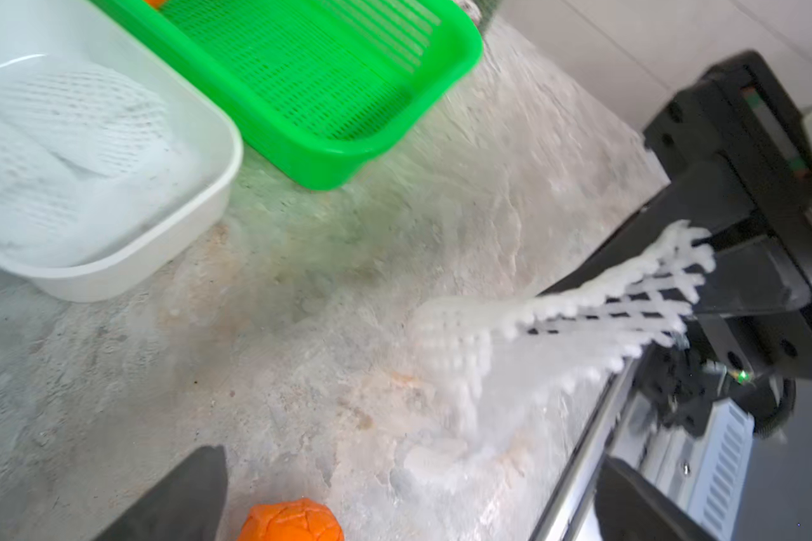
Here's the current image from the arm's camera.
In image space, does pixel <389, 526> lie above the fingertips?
No.
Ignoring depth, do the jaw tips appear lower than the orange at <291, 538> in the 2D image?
No.
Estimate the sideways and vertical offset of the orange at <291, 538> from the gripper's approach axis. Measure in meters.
It's 0.062 m to the left and 0.141 m down in the gripper's frame.
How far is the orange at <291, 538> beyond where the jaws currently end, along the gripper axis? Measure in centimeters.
Still 5.9 cm.
